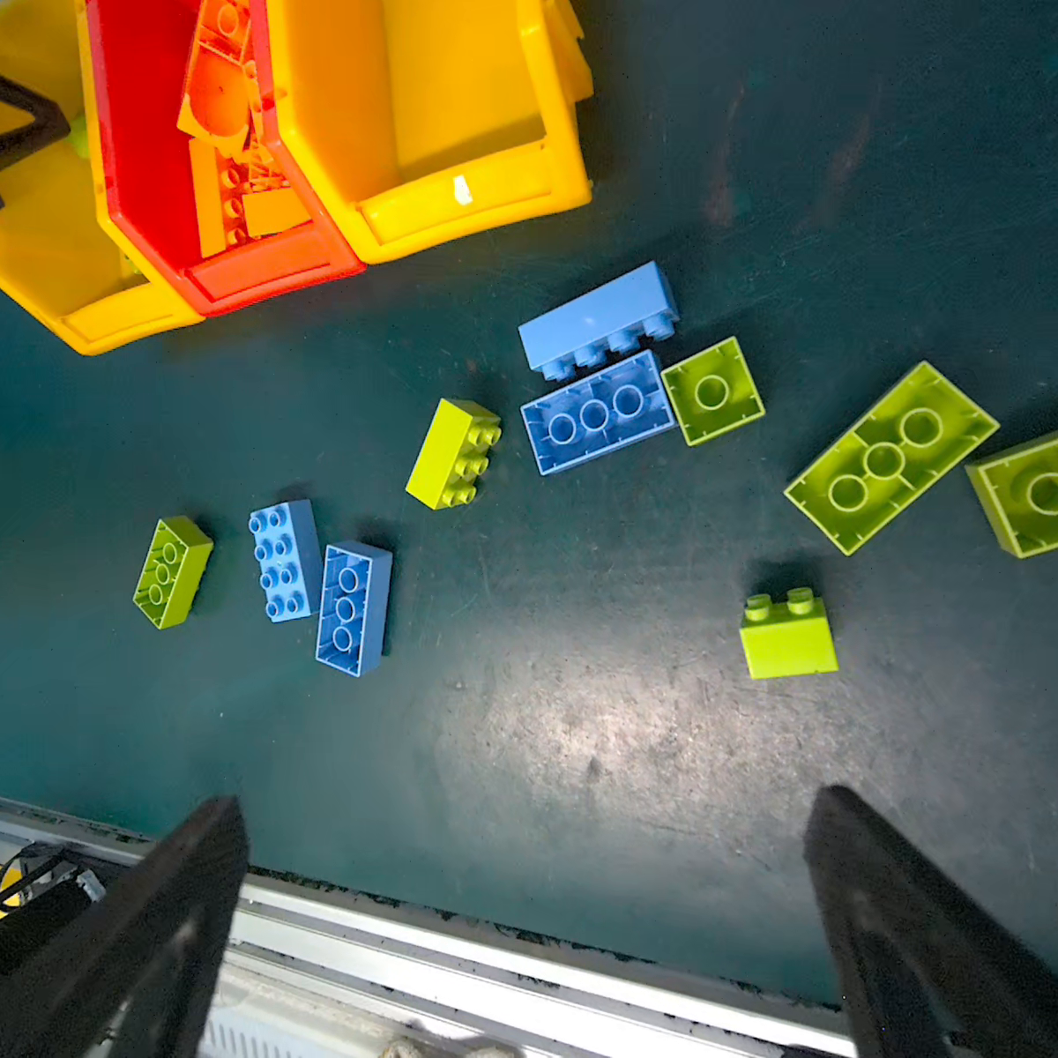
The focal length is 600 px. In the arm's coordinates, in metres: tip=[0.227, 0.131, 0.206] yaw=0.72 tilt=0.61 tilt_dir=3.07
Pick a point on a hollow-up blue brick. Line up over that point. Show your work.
Hollow-up blue brick: at (599, 413)
Where the gripper would land: (687, 587)
Offset right in the picture ≈ -0.037 m
Offset up in the picture ≈ 0.074 m
Picture right, in the arm's axes = (cos(yaw), sin(yaw)) = (cos(0.72), sin(0.72)) = (0.752, 0.659)
Picture up, in the arm's axes = (-sin(yaw), cos(yaw)) = (-0.659, 0.752)
Move = offset right × picture right + offset up × picture up = -0.037 × (0.752, 0.659) + 0.074 × (-0.659, 0.752) = (-0.077, 0.031) m
Goal = tip + move = (0.227, 0.131) + (-0.077, 0.031) = (0.150, 0.162) m
Distance to move = √((-0.077)² + 0.031²) = 0.083 m
Lined up already (within 0.02 m)? 0.083 ≥ 0.02, so no
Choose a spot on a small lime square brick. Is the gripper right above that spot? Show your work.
Small lime square brick: at (713, 389)
Where the gripper would land: (687, 587)
Offset right in the picture ≈ 0.012 m
Offset up in the picture ≈ 0.082 m
Picture right, in the arm's axes = (cos(yaw), sin(yaw)) = (cos(0.72), sin(0.72)) = (0.752, 0.659)
Picture up, in the arm's axes = (-sin(yaw), cos(yaw)) = (-0.659, 0.752)
Move = offset right × picture right + offset up × picture up = 0.012 × (0.752, 0.659) + 0.082 × (-0.659, 0.752) = (-0.045, 0.070) m
Goal = tip + move = (0.227, 0.131) + (-0.045, 0.070) = (0.182, 0.201) m
Distance to move = √((-0.045)² + 0.070²) = 0.083 m
Lined up (within 0.02 m)? 0.083 ≥ 0.02, so no
